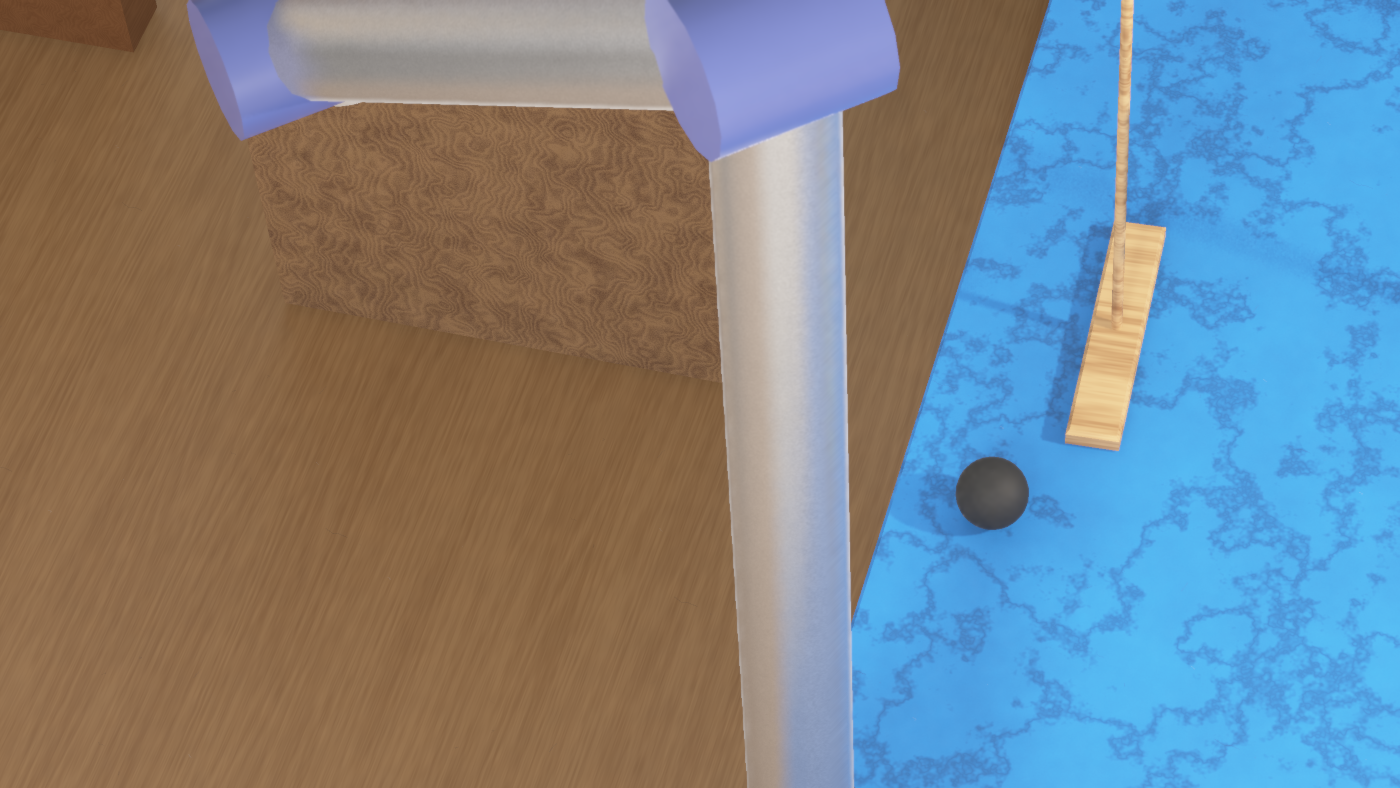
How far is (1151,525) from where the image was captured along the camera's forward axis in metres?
2.07

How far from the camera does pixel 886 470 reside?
129.44 inches

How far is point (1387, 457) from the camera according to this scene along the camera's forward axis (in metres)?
2.08

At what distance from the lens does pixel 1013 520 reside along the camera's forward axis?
2054mm

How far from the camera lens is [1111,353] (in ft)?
6.98

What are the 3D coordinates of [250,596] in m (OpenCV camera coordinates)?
(-0.384, 0.173, 3.247)

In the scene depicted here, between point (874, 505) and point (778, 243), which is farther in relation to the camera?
point (874, 505)

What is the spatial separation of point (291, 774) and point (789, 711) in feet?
5.18

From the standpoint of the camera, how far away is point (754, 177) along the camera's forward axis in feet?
4.33

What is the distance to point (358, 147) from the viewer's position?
324.3 centimetres

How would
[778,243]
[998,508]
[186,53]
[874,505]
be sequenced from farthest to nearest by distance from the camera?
[186,53] → [874,505] → [998,508] → [778,243]

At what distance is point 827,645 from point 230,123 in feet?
1.08

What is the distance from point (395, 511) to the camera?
3.29 meters

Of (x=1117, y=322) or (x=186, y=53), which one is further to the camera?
(x=186, y=53)

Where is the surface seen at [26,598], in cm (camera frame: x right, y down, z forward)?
(-57.8, 17.6, 326.1)

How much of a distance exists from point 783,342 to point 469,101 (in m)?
0.16

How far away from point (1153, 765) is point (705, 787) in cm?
115.6

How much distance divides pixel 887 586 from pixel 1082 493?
0.404 feet

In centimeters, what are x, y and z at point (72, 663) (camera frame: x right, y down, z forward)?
(-53.1, 22.8, 321.4)

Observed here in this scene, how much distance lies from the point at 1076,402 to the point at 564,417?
128.3cm

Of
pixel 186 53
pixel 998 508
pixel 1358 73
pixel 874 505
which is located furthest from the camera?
pixel 186 53

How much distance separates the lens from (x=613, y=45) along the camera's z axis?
133.4 cm

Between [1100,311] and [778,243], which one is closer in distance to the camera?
[778,243]
